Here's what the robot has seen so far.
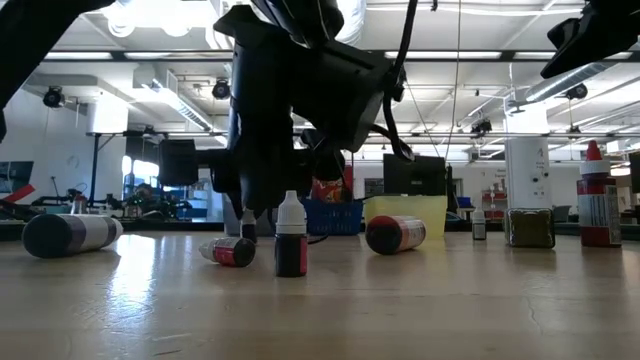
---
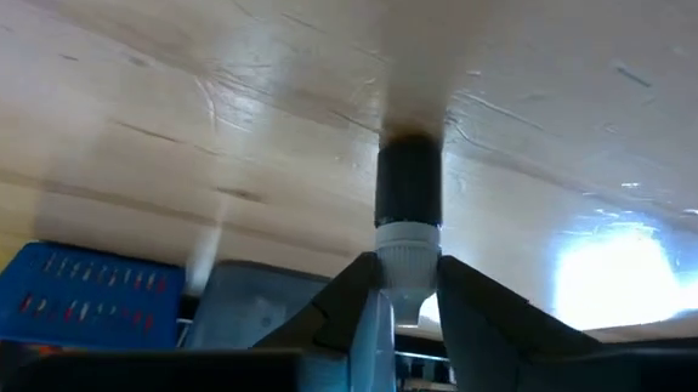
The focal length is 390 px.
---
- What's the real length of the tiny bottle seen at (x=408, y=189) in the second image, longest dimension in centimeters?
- 5.0 cm
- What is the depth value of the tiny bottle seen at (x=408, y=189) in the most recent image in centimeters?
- 10.2 cm
